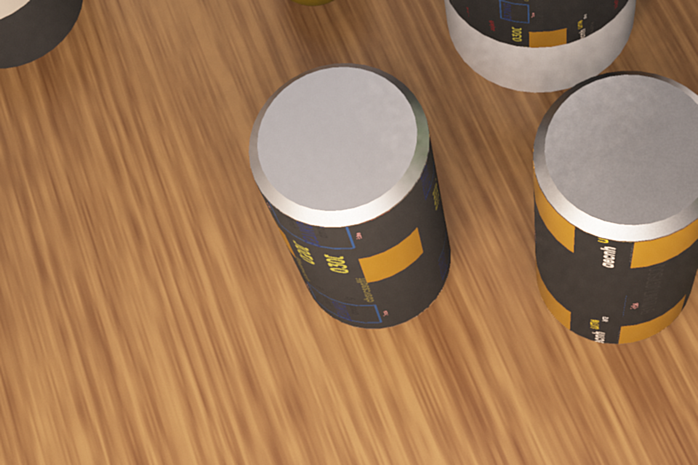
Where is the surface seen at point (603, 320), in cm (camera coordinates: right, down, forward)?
(10.1, 3.5, 51.9)

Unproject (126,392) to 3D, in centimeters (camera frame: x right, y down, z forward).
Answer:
(-9.7, 7.0, 57.1)

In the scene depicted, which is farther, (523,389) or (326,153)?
(523,389)

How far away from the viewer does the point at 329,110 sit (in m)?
0.471

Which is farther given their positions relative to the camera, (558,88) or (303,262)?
(558,88)

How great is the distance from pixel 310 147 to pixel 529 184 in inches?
5.89

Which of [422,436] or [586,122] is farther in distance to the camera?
[422,436]

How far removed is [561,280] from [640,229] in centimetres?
7.0

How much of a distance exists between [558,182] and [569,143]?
1.6 centimetres

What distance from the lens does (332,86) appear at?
1.558 ft

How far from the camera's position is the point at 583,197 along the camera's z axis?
0.444 metres

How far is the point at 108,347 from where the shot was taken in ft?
1.903

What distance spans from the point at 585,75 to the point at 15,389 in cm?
29.3

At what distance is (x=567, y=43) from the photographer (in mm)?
561

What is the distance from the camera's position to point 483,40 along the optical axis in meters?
0.573

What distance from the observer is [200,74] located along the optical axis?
62.9 centimetres

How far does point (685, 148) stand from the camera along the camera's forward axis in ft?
1.463

